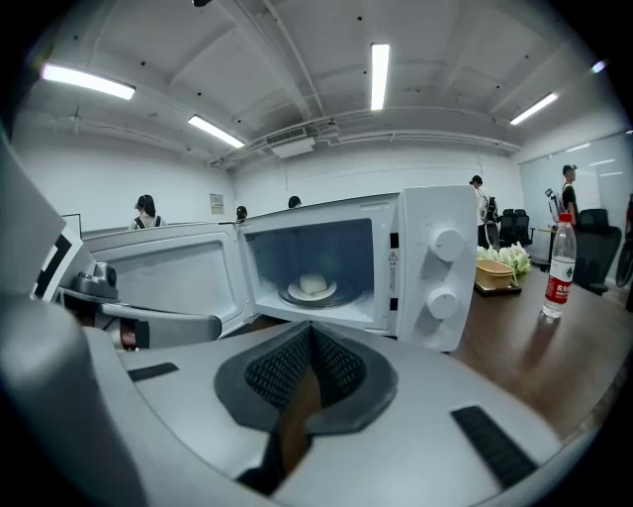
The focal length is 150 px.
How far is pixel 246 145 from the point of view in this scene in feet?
9.556

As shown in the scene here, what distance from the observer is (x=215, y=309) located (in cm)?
28.1

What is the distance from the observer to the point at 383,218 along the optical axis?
20.9 cm

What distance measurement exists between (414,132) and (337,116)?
1.629 meters

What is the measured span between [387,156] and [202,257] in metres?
3.823

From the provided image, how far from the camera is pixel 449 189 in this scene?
13.7 centimetres

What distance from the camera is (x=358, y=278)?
1.556 feet

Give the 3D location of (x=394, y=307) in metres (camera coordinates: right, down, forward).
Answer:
(0.130, 0.094, 0.222)

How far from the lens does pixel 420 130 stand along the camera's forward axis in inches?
87.31

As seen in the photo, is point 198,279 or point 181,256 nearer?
point 181,256

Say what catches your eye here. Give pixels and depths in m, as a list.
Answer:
- dish (296, 290): 0.374 m
- open microwave (435, 268): 0.160 m

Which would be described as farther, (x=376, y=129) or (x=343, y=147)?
(x=343, y=147)

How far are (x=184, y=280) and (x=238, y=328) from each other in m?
0.169

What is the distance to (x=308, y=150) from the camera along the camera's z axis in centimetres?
328.8

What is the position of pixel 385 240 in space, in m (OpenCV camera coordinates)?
(0.105, -0.016, 0.213)

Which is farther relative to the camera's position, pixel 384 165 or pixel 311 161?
pixel 311 161

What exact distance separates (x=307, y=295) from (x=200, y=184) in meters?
4.299

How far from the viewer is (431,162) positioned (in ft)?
8.313
